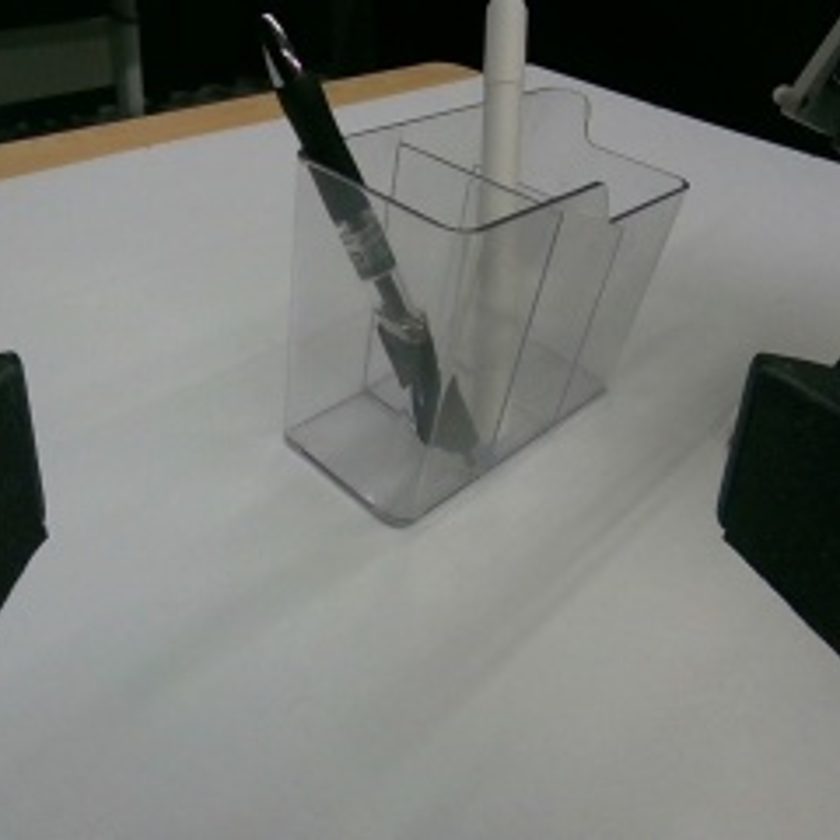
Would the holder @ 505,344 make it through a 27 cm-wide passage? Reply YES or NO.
YES.
